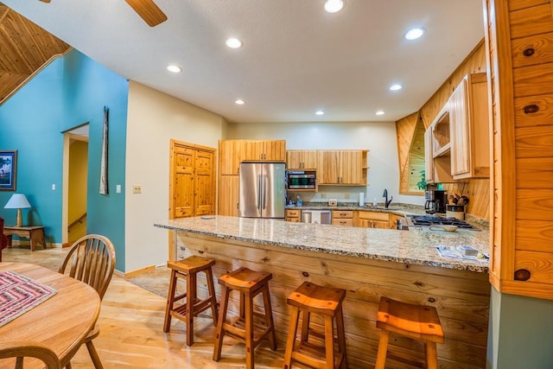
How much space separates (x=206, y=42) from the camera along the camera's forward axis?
234 cm

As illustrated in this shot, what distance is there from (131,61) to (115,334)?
2859 millimetres

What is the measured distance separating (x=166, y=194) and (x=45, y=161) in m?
3.25

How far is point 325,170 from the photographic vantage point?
4.94m

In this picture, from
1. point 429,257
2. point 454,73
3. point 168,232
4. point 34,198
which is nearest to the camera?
point 429,257

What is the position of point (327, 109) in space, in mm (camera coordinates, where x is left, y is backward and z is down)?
(-946, -4352, -1407)

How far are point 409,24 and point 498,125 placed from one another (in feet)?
5.01

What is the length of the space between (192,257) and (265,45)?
221 cm

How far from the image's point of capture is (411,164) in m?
4.70

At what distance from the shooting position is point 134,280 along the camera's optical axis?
3154 mm

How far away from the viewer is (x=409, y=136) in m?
4.64

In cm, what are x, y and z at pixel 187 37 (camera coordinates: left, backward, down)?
(86, -225, -142)

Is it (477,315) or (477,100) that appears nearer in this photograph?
(477,315)

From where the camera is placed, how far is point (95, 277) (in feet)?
4.84

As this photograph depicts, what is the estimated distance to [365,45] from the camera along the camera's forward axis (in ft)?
7.66

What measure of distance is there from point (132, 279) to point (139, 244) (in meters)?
0.47

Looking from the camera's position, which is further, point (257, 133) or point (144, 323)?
point (257, 133)

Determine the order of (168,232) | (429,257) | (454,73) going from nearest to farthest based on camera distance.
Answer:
(429,257), (454,73), (168,232)

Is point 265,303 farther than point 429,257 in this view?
Yes

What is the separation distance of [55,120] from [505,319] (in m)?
6.86

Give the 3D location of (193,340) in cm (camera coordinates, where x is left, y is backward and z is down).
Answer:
(69, -194, 130)

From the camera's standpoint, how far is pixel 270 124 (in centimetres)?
545

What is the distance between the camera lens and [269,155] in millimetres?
4738
